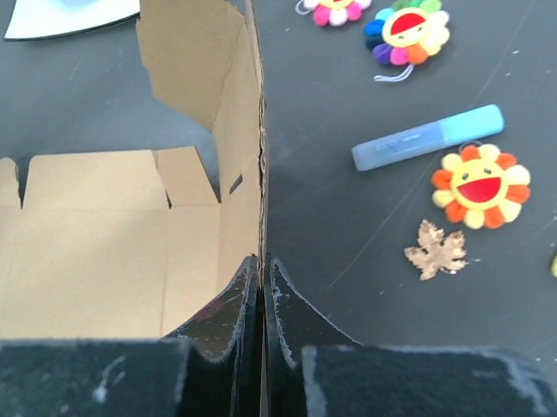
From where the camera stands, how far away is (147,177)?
0.382 m

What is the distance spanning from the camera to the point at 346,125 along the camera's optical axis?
1.169ft

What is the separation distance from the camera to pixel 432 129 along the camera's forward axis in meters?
0.321

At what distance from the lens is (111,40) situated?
1.476ft

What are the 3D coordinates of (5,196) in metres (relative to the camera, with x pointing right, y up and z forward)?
(-0.297, 0.013, 0.419)

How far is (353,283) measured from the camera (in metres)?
0.327

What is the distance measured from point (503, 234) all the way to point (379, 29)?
0.672 feet

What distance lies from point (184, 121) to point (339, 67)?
0.535 feet

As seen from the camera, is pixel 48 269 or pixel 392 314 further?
pixel 48 269

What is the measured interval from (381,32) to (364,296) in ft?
0.761

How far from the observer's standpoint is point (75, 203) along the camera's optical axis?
39.3 centimetres

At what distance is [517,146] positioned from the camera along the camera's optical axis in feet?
1.037

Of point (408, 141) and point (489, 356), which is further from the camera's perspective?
point (408, 141)

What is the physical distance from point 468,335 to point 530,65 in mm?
226

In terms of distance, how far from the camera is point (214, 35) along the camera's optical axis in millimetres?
197

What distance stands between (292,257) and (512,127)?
0.688ft

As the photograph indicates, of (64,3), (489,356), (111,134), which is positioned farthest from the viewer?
(64,3)

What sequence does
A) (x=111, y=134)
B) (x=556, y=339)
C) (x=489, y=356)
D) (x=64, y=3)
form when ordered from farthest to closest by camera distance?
(x=64, y=3) → (x=111, y=134) → (x=556, y=339) → (x=489, y=356)

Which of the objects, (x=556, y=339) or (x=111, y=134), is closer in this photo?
(x=556, y=339)

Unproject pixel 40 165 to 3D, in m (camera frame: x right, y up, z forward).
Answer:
(-0.257, 0.046, 0.419)

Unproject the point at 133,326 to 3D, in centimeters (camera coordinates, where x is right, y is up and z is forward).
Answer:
(-12.8, -10.5, 34.4)

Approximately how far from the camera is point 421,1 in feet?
1.143

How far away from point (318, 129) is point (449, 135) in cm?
11.1
